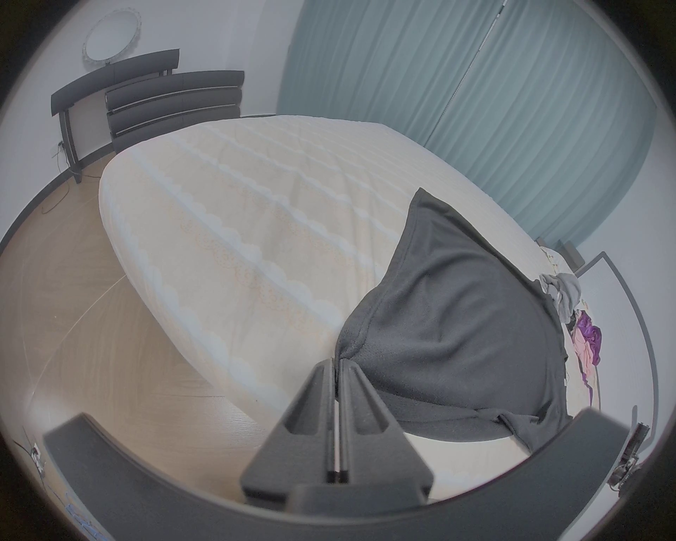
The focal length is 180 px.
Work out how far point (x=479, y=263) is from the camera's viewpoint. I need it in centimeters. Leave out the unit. 28.1
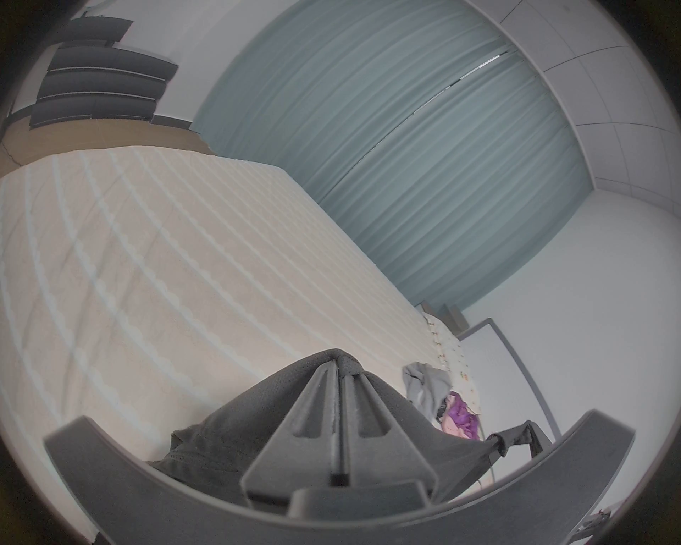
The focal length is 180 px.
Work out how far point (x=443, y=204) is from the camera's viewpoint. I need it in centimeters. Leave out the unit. 129.1
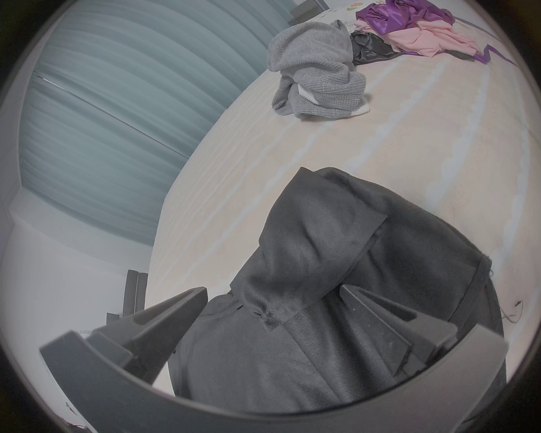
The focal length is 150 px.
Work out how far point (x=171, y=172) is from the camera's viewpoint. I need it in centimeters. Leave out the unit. 128.1
